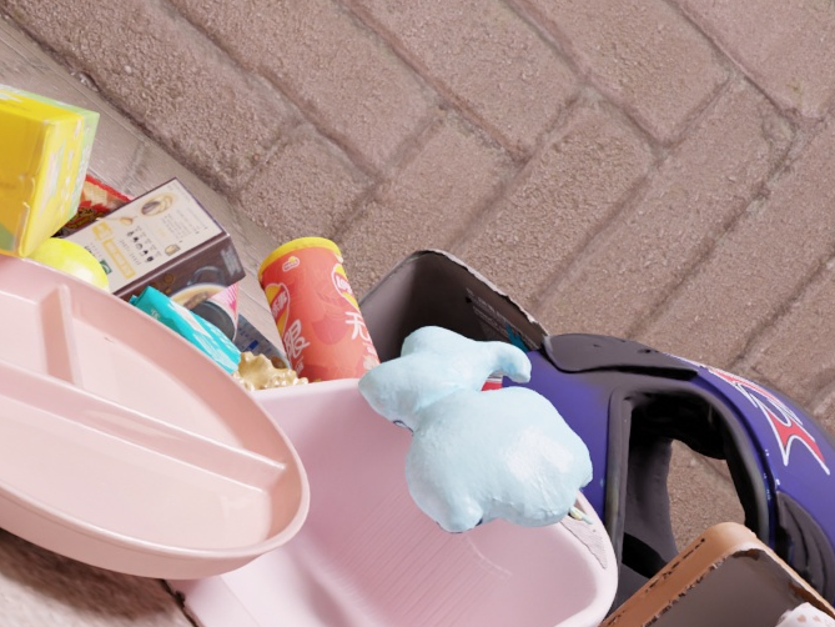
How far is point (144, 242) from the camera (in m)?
0.823
